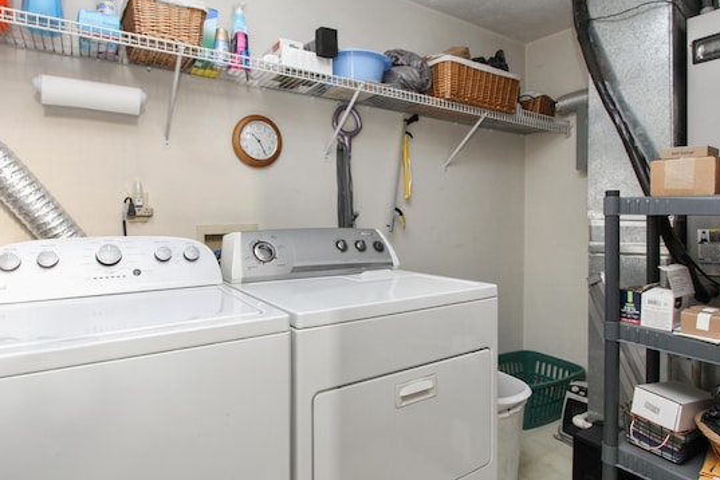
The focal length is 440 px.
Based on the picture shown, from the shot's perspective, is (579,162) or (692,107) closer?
(692,107)

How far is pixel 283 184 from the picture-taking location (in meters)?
2.12

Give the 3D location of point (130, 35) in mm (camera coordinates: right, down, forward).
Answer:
(-780, -694, 1471)

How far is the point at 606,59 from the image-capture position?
2.02 meters

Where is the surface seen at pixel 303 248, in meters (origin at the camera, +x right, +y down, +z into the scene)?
(-0.21, 0.03, 1.62)

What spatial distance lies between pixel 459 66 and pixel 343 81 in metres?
0.67

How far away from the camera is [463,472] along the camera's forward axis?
137cm

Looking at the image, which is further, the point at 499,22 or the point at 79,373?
the point at 499,22

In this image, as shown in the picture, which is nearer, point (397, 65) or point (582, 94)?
point (397, 65)

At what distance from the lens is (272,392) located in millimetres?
977

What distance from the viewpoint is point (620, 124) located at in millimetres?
1850

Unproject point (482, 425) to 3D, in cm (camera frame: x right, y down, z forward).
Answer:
(39, 60, 142)

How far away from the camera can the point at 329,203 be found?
2261mm

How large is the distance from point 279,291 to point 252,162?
0.88 metres

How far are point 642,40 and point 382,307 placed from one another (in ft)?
5.50

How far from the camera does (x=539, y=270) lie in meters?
3.14

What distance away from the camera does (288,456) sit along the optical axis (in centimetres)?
101

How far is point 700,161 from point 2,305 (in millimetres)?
1990

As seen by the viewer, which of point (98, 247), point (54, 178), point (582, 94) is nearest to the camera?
point (98, 247)

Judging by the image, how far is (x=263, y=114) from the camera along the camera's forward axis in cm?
206

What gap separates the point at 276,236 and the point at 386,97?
37.3 inches

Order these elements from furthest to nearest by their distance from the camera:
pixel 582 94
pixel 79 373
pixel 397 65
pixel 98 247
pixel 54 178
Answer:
pixel 582 94 → pixel 397 65 → pixel 54 178 → pixel 98 247 → pixel 79 373

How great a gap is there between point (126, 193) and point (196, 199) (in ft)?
0.90
